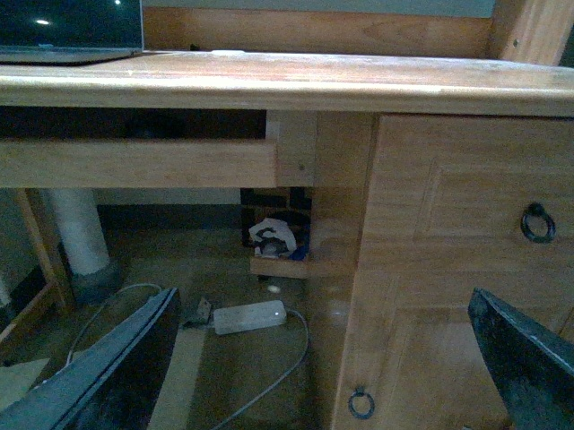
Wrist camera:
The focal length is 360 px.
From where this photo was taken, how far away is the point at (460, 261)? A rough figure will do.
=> 45 centimetres
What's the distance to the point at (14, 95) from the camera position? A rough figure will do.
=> 29 centimetres
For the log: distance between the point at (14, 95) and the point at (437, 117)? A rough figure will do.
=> 38 centimetres
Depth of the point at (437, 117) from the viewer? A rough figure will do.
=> 35 centimetres
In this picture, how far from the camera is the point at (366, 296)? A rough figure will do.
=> 47 centimetres
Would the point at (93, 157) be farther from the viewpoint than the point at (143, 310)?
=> yes
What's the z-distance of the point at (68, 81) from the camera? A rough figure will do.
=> 30 centimetres
